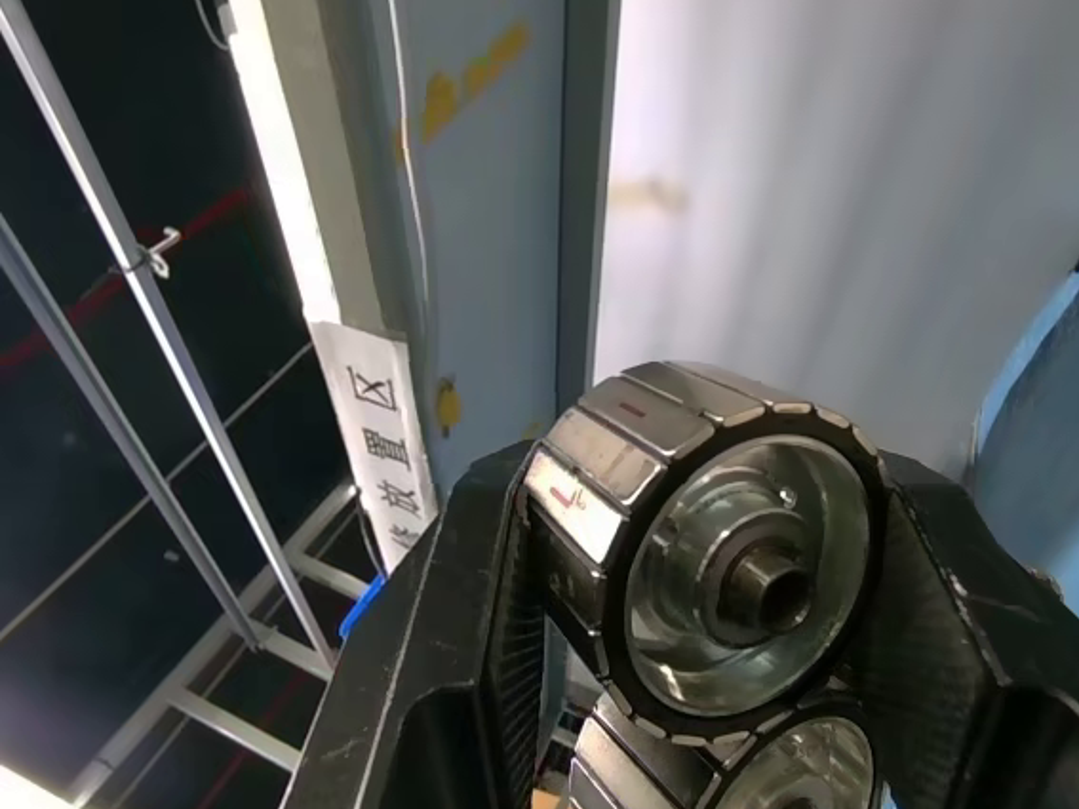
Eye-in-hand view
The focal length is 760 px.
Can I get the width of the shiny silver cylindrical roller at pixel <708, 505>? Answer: 3.8 cm
